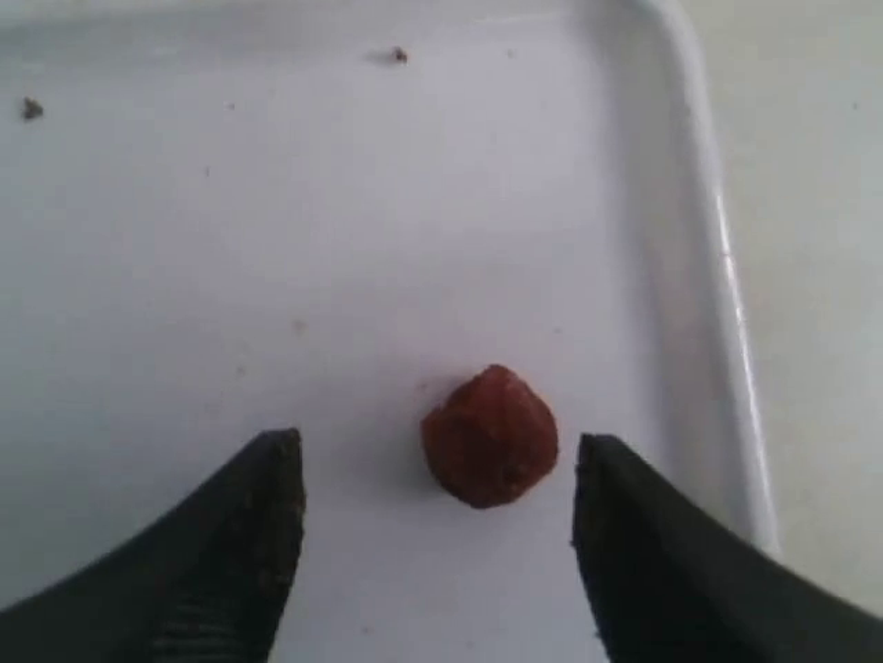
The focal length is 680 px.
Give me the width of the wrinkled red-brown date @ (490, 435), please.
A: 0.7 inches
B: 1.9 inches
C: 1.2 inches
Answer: C
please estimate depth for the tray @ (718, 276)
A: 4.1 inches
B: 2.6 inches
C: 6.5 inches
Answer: C
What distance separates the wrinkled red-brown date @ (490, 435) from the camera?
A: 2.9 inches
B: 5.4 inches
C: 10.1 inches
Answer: B
